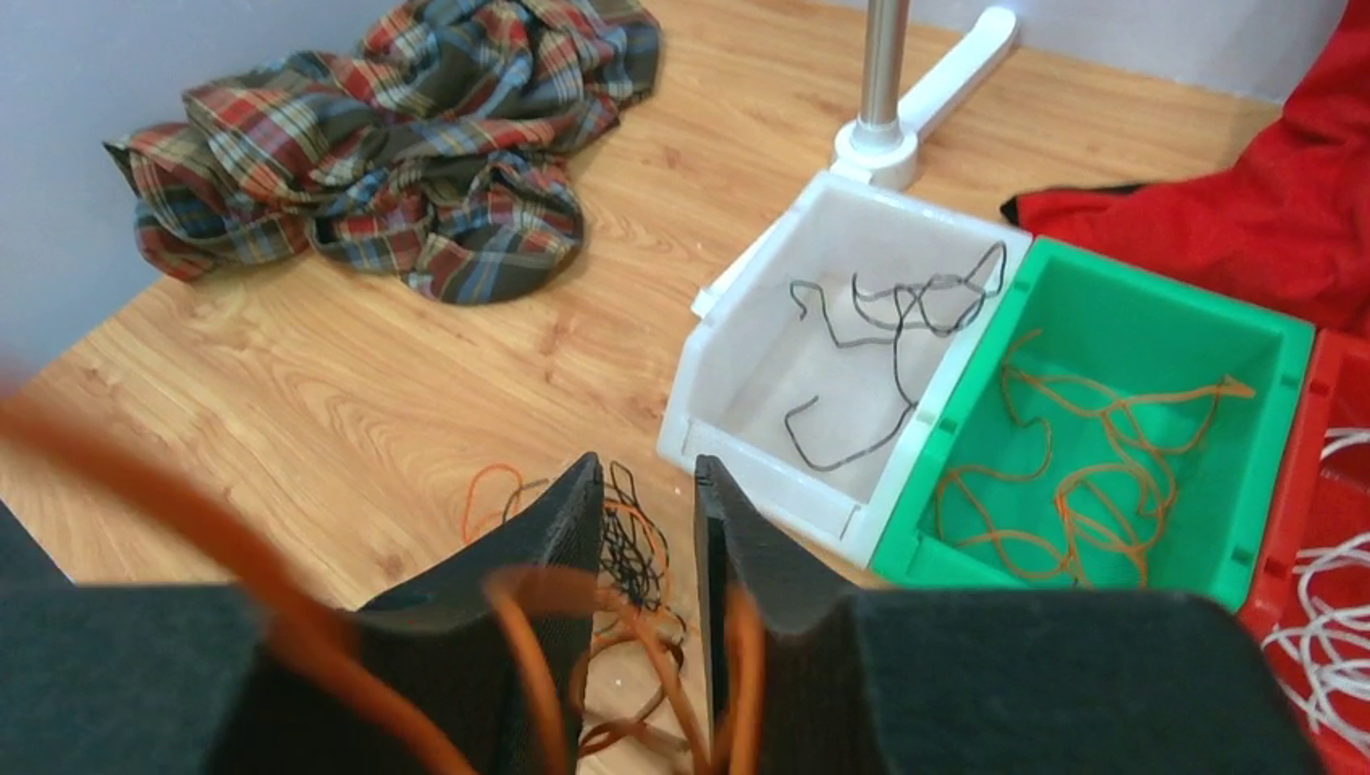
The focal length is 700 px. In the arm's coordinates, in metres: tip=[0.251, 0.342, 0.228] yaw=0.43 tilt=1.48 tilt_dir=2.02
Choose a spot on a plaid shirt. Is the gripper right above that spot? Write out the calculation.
Plaid shirt: at (404, 146)
Where the gripper would land: (727, 689)
Offset right in the image ≈ -0.202 m
Offset up in the image ≈ 0.332 m
Image right, in the arm's axes = (cos(yaw), sin(yaw)) = (cos(0.43), sin(0.43)) = (0.909, 0.417)
Image up, in the arm's axes = (-sin(yaw), cos(yaw)) = (-0.417, 0.909)
Move = offset right × image right + offset up × image up = -0.202 × (0.909, 0.417) + 0.332 × (-0.417, 0.909) = (-0.322, 0.218) m
Target = tip + move = (0.251, 0.342) + (-0.322, 0.218) = (-0.071, 0.560) m
Distance to move = √((-0.322)² + 0.218²) = 0.389 m
Lined up (within 0.02 m)? 0.389 ≥ 0.02, so no
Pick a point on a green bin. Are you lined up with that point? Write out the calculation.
Green bin: at (1164, 299)
Where the gripper would land: (727, 689)
Offset right in the image ≈ 0.216 m
Offset up in the image ≈ 0.150 m
Image right, in the arm's axes = (cos(yaw), sin(yaw)) = (cos(0.43), sin(0.43)) = (0.909, 0.417)
Image up, in the arm's axes = (-sin(yaw), cos(yaw)) = (-0.417, 0.909)
Move = offset right × image right + offset up × image up = 0.216 × (0.909, 0.417) + 0.150 × (-0.417, 0.909) = (0.134, 0.226) m
Target = tip + move = (0.251, 0.342) + (0.134, 0.226) = (0.385, 0.568) m
Distance to move = √(0.134² + 0.226²) = 0.263 m
Lined up (within 0.02 m)? 0.263 ≥ 0.02, so no
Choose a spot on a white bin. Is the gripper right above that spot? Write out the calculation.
White bin: at (760, 347)
Where the gripper would land: (727, 689)
Offset right in the image ≈ 0.028 m
Offset up in the image ≈ 0.180 m
Image right, in the arm's axes = (cos(yaw), sin(yaw)) = (cos(0.43), sin(0.43)) = (0.909, 0.417)
Image up, in the arm's axes = (-sin(yaw), cos(yaw)) = (-0.417, 0.909)
Move = offset right × image right + offset up × image up = 0.028 × (0.909, 0.417) + 0.180 × (-0.417, 0.909) = (-0.050, 0.175) m
Target = tip + move = (0.251, 0.342) + (-0.050, 0.175) = (0.201, 0.517) m
Distance to move = √((-0.050)² + 0.175²) = 0.182 m
Lined up (within 0.02 m)? 0.182 ≥ 0.02, so no
